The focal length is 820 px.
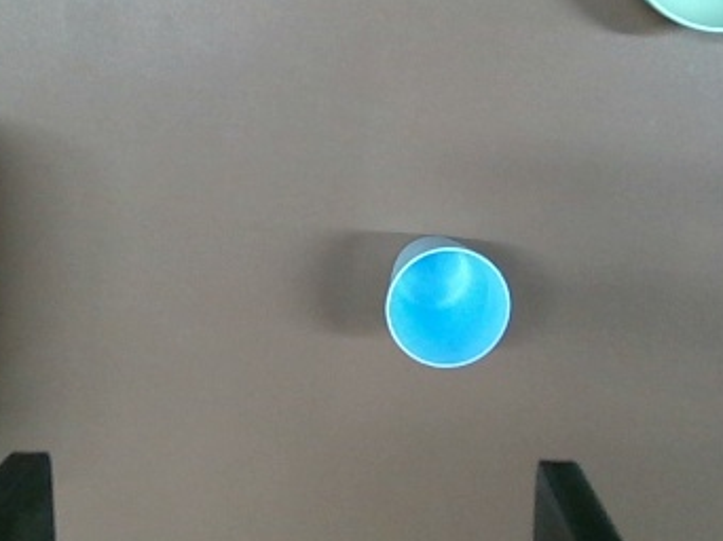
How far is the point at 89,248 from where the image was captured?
0.582 metres

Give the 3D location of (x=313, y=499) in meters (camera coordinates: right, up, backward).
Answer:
(-0.036, -0.172, -0.636)

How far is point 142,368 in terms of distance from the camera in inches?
23.85

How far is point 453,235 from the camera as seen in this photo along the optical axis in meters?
0.586

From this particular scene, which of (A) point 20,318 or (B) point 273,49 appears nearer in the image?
(B) point 273,49

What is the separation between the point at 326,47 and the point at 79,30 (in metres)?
0.169

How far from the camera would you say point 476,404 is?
0.619 metres

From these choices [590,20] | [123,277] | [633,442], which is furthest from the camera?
[633,442]

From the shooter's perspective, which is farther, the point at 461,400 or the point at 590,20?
the point at 461,400

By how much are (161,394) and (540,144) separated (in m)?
0.328

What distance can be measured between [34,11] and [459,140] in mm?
305

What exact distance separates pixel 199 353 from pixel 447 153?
23.0cm

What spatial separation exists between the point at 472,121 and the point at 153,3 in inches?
9.18

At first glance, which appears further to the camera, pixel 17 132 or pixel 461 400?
pixel 461 400

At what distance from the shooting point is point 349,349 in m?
0.606

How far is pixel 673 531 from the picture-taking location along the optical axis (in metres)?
0.648

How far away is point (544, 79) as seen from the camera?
559mm

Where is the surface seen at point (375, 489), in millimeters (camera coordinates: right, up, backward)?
(10, -163, -634)

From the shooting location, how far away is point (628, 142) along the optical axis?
57.1 centimetres

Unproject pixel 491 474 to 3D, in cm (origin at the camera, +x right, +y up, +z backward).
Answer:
(9.7, -15.2, -63.3)

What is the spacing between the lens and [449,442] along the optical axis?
626 millimetres

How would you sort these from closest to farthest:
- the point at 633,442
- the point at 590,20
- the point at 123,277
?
the point at 590,20, the point at 123,277, the point at 633,442

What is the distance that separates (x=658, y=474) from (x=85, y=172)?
478 millimetres
